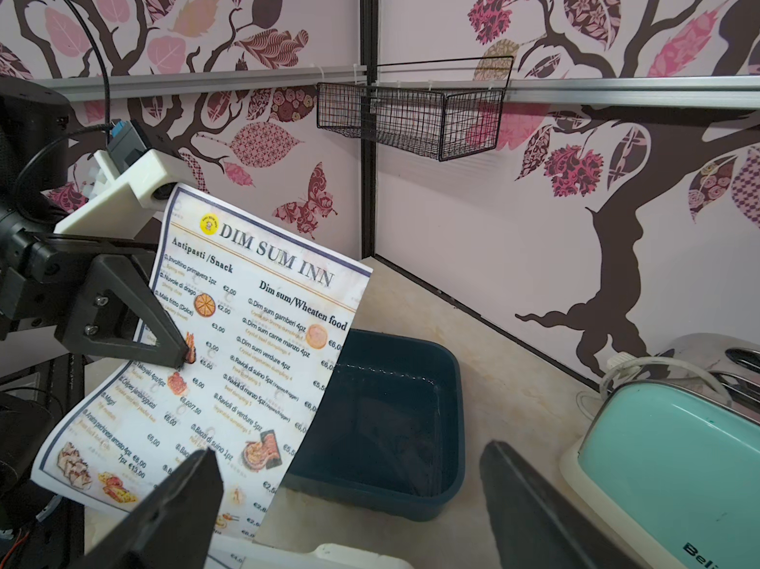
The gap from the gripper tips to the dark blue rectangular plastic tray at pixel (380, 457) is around 0.405m.
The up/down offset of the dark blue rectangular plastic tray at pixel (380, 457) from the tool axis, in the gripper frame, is 0.322m down.
